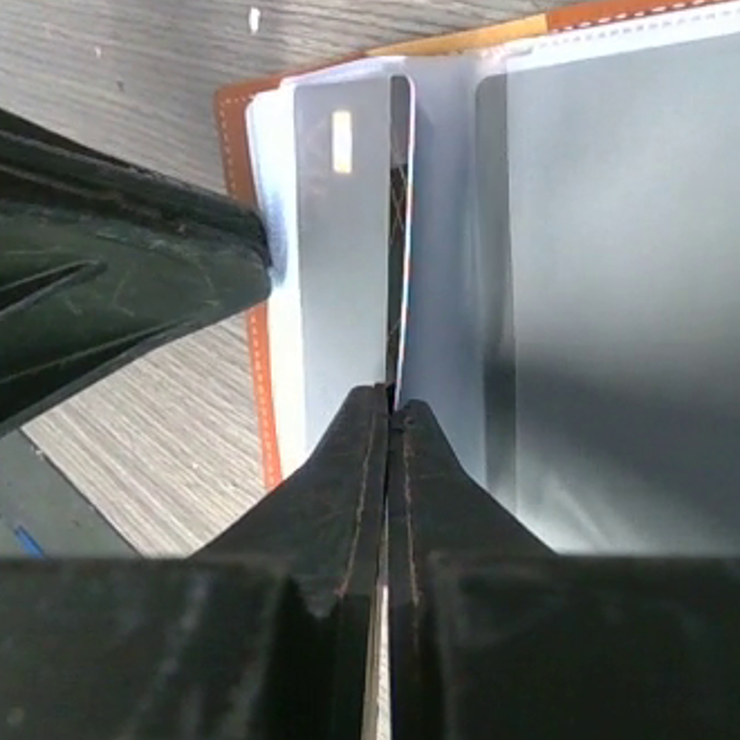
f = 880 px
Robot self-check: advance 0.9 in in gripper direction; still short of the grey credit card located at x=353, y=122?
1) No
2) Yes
2)
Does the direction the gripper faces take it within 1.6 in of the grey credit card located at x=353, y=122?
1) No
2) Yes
2)
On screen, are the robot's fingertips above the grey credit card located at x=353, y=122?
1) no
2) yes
1)
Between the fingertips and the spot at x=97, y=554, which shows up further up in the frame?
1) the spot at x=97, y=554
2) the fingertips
2)
